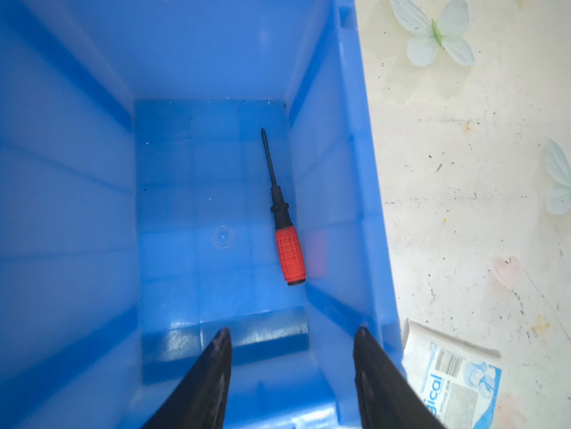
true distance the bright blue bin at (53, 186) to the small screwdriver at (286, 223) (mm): 138
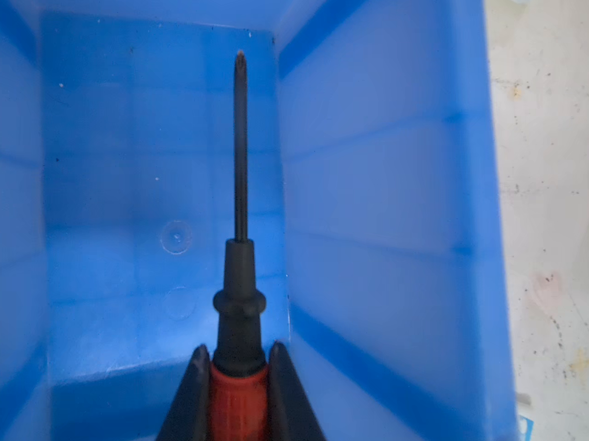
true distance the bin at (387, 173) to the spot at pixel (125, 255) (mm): 127
